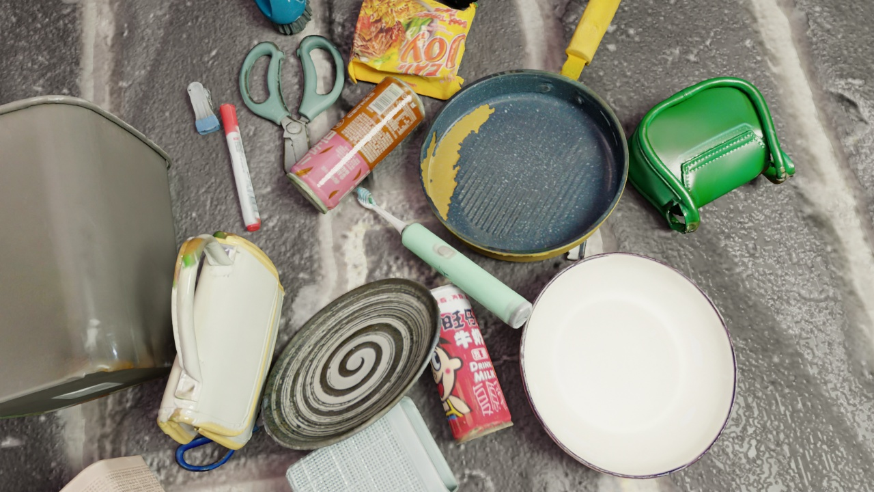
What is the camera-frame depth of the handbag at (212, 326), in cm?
51.2
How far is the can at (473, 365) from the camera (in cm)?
56.1
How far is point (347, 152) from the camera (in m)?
0.599
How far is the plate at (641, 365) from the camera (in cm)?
55.0
